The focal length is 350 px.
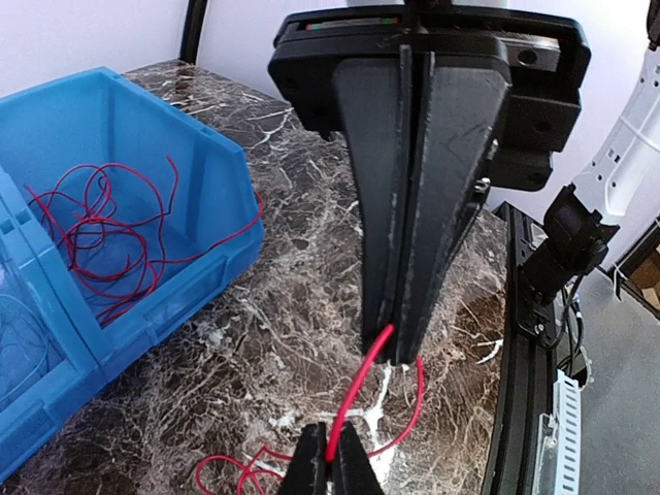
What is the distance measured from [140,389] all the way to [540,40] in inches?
10.74

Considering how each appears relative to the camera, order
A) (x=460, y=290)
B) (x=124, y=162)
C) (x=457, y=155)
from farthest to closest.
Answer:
1. (x=460, y=290)
2. (x=124, y=162)
3. (x=457, y=155)

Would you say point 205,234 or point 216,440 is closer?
point 216,440

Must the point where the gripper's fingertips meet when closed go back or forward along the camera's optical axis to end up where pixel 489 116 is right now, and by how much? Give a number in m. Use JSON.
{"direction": "back", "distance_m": 0.020}

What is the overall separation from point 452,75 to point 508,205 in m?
0.600

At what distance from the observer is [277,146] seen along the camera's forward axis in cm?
46.8

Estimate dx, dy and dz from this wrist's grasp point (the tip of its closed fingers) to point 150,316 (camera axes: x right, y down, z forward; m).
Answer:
(-0.104, -0.014, 0.098)

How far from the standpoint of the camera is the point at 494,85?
0.071m

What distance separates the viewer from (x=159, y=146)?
0.267 metres

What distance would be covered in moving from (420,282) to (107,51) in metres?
0.677

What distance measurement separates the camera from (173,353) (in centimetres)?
23.2

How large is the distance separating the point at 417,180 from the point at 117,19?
66.3 cm

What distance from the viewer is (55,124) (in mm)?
254

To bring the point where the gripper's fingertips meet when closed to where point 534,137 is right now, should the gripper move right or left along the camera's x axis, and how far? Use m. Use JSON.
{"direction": "right", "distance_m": 0.070}

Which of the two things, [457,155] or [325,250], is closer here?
[457,155]

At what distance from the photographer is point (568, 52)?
0.240ft

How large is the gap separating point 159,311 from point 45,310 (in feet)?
0.243

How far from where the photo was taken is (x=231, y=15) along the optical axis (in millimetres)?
595

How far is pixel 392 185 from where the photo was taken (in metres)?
0.082

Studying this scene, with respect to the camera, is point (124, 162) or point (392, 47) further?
point (124, 162)

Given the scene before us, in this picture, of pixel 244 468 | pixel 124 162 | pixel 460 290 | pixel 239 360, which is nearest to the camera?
pixel 244 468

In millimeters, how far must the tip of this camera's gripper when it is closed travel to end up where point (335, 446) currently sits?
17

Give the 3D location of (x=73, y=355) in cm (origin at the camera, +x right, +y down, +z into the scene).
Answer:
(-12.7, 5.4, 14.5)

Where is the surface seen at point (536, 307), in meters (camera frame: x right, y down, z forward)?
(0.264, 0.072, 0.375)

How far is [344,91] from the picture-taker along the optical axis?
0.283 ft

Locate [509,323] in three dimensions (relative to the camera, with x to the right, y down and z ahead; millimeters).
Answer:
(218, 85, 363)

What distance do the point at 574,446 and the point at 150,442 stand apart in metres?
0.388
